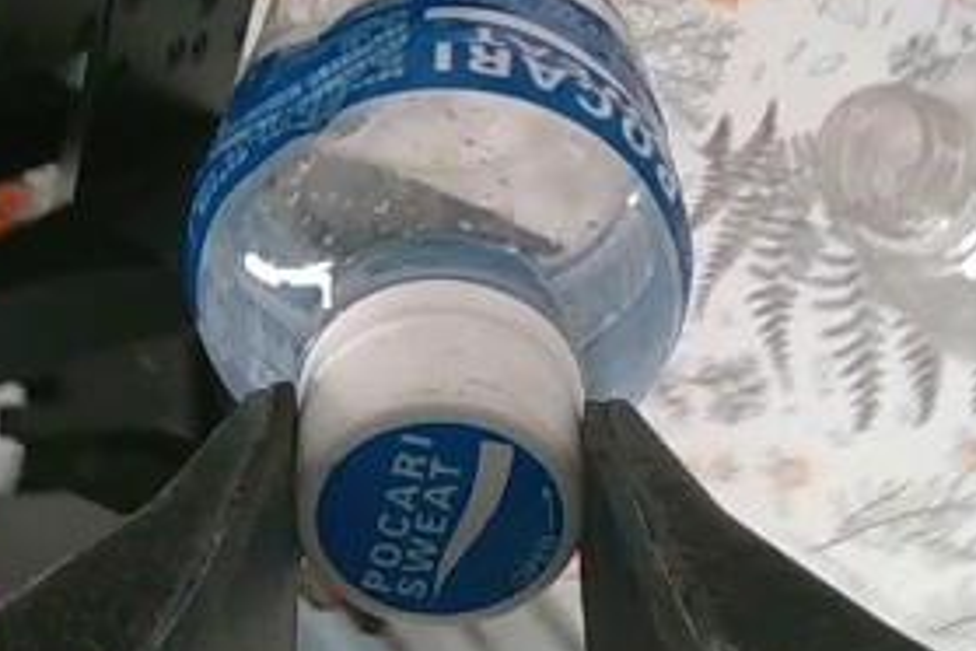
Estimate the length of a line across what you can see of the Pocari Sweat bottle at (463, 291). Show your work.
Real span ~ 6.1 cm
Edge pixels: (200, 181), (655, 371)
Span in pixels = sqrt((655 - 200)**2 + (371 - 181)**2) = 493 px
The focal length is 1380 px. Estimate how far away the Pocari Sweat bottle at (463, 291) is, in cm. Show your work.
Depth = focal length * real span / span in pixels = 1380 * 6.1 / 493 = 17.1 cm
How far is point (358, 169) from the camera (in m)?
0.159
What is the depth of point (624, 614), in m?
0.086
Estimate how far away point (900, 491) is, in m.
0.404
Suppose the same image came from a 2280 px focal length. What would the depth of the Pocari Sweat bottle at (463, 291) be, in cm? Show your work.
Depth = focal length * real span / span in pixels = 2280 * 6.1 / 493 = 28.2 cm
